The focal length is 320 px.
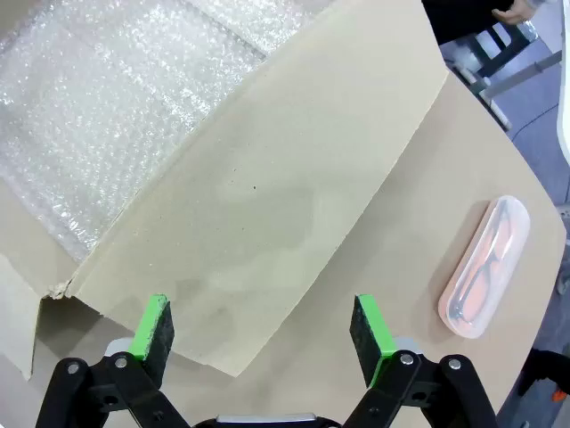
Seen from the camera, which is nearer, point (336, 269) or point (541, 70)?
point (336, 269)

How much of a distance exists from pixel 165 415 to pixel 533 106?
2639mm

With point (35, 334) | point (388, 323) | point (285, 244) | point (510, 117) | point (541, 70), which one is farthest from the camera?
point (510, 117)

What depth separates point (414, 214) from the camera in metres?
0.284

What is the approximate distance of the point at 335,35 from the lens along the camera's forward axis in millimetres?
180

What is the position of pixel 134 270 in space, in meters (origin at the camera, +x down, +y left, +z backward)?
(0.024, 0.072, -0.142)

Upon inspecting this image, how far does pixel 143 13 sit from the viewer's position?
0.758 feet

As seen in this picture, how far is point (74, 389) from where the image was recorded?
70 mm

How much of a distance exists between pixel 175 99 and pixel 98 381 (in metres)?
0.213

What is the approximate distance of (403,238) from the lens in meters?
0.278

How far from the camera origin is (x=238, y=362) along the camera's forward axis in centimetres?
20.1

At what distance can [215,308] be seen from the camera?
0.179 m

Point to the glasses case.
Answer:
(485, 268)

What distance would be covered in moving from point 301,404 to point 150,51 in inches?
12.80

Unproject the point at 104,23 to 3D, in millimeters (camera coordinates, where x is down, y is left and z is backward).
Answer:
(-178, 164, -220)

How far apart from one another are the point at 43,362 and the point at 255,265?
0.663 ft

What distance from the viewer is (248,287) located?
18.9 centimetres

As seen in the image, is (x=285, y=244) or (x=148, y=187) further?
(x=285, y=244)
